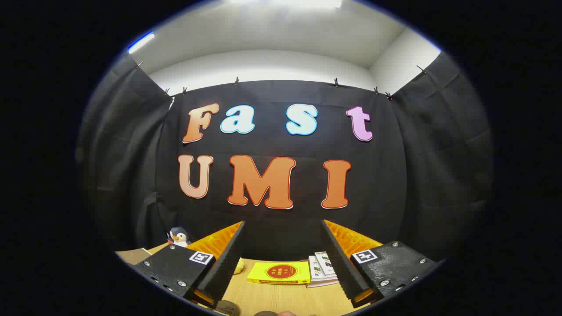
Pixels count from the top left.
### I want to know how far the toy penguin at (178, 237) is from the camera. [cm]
around 46.8 centimeters

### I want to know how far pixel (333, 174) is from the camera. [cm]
around 75.8 centimeters

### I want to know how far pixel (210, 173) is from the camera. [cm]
around 80.0 centimeters

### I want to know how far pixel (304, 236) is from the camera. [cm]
around 70.3 centimeters

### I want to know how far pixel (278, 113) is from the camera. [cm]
around 83.8 centimeters

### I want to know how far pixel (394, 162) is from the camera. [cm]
around 74.7 centimeters

